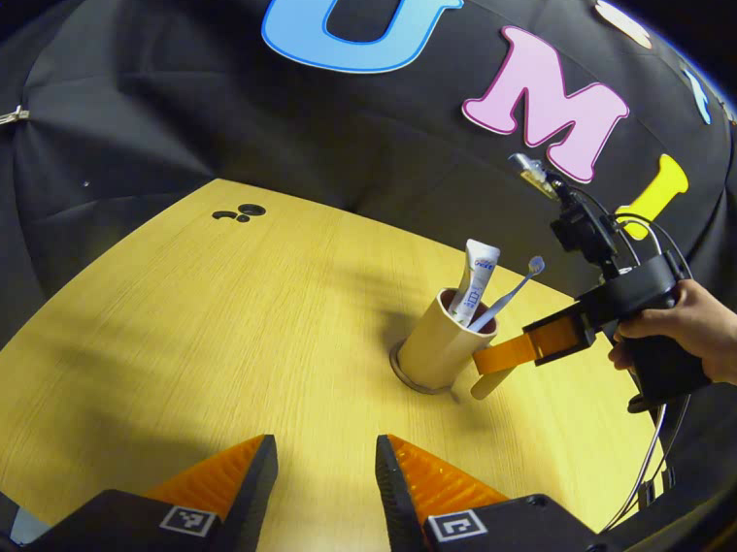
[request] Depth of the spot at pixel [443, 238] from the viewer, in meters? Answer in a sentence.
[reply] The depth of the spot at pixel [443, 238] is 0.731 meters.
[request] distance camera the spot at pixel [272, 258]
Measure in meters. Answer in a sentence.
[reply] The camera sees the spot at pixel [272, 258] at a depth of 0.461 meters.
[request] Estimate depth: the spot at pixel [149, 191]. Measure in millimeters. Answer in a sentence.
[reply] The spot at pixel [149, 191] lies at roughly 549 millimeters from the camera.
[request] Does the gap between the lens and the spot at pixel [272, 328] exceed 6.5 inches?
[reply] yes
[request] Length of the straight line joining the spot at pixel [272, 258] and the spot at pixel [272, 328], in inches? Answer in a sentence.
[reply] From the spot at pixel [272, 258] to the spot at pixel [272, 328] it is 6.3 inches.
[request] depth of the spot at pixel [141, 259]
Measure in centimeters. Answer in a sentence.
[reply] Relative to the camera, the spot at pixel [141, 259] sits at a depth of 35.2 centimeters.
